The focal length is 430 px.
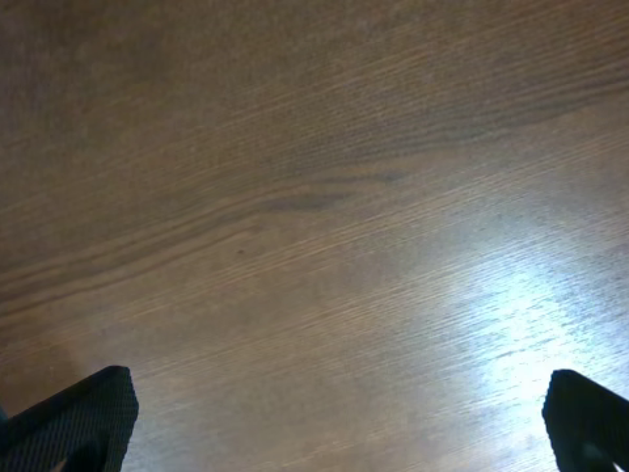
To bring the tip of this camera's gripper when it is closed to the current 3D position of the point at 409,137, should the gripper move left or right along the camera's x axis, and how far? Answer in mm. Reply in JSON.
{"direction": "right", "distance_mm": 56}

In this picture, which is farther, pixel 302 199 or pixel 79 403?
pixel 302 199

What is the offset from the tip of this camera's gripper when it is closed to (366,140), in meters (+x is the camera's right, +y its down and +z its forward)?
(0.028, -0.095, 0.175)

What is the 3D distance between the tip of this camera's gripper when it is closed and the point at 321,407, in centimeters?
24.1

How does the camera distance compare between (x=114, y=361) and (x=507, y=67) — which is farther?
(x=114, y=361)

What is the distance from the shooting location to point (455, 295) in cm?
29.5

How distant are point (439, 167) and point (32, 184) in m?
0.261

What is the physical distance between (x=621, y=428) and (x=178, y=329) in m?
0.278

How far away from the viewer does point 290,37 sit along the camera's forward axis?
0.256m

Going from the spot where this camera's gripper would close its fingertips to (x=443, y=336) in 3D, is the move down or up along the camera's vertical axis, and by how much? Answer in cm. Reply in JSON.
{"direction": "down", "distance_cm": 3.8}

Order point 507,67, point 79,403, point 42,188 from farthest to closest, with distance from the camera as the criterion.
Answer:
point 42,188 → point 507,67 → point 79,403

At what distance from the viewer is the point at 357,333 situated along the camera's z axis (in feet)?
0.992

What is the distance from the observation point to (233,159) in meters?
0.273

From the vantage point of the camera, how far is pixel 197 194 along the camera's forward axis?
27.9 cm

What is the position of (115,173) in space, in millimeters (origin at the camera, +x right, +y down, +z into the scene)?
(-125, -39, 276)

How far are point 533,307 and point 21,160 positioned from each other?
356 mm

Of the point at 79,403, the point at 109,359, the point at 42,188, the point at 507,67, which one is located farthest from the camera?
the point at 109,359

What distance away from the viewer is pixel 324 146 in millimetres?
271

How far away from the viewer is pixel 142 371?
0.310 m

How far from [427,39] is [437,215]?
11.0cm

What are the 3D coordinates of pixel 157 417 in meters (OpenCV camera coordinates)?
(-0.115, 0.134, 0.319)

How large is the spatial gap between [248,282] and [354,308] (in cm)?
7.6

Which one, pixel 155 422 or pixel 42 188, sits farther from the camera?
pixel 155 422

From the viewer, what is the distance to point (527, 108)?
26.4 centimetres

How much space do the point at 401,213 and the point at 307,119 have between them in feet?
0.282

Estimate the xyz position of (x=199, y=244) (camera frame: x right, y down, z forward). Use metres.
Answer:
(-0.075, 0.006, 0.287)

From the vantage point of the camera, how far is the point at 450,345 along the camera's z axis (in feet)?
1.000
